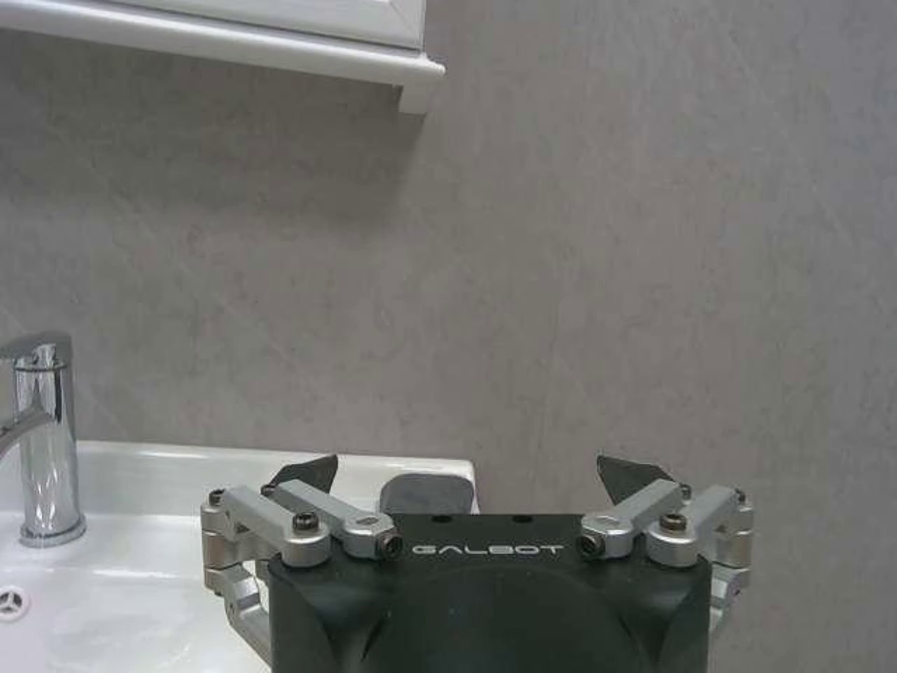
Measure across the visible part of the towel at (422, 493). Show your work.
Physical span ≈ 9.2 cm
Edge pixels: (380, 494), (474, 492)
Apparent span = √((474 − 380)² + (494 − 492)²) = 94 px
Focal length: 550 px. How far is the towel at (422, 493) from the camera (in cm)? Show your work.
Depth = focal length × physical span ÷ apparent span = 550 × 9.2 ÷ 94 = 53.8 cm
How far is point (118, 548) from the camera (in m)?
0.494
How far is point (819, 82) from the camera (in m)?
0.575
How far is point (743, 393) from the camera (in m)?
0.634
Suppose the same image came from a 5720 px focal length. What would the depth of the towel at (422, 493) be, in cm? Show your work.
Depth = focal length × physical span ÷ apparent span = 5720 × 9.2 ÷ 94 = 559.8 cm
